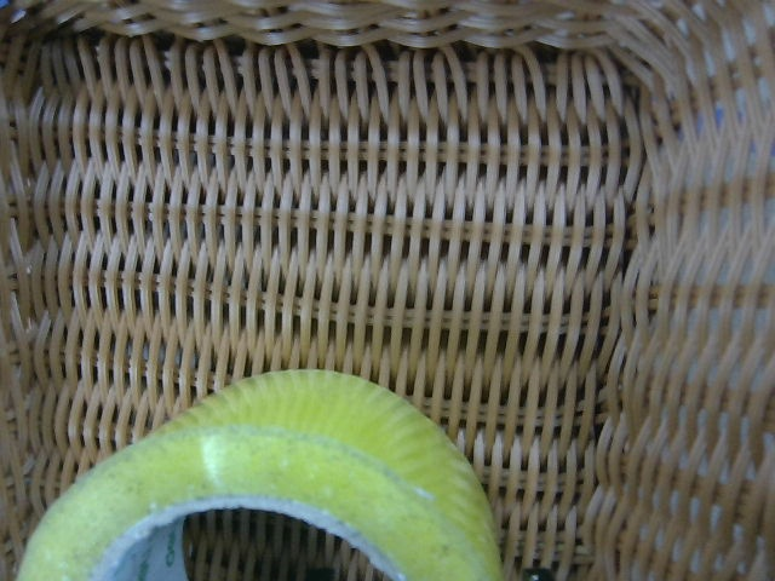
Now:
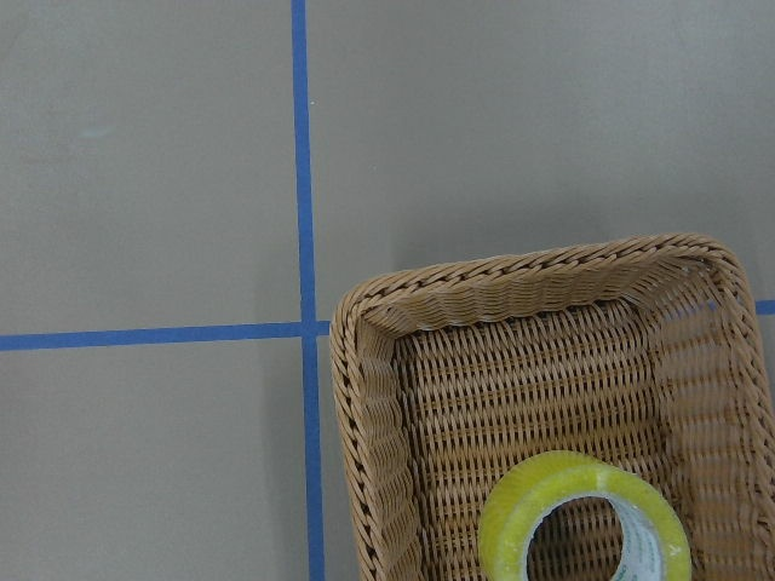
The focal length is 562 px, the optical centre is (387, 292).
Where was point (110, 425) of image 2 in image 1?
out of view
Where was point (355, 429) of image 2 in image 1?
out of view
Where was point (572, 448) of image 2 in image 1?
[378, 377]
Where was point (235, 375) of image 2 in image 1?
out of view
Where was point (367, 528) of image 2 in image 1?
out of view
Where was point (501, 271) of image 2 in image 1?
out of view
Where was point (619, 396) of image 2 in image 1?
[522, 292]
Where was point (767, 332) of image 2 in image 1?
out of view
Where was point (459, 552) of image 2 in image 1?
hidden
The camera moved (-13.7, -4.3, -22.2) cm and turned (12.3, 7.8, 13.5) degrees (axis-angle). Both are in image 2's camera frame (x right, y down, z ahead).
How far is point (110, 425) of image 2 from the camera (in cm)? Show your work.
Match in image 1: out of view, so can't triangulate
Depth by eye ≈ 37.7 cm
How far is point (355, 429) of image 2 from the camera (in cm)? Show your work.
Match in image 1: out of view, so can't triangulate
Depth by eye ≈ 31.6 cm
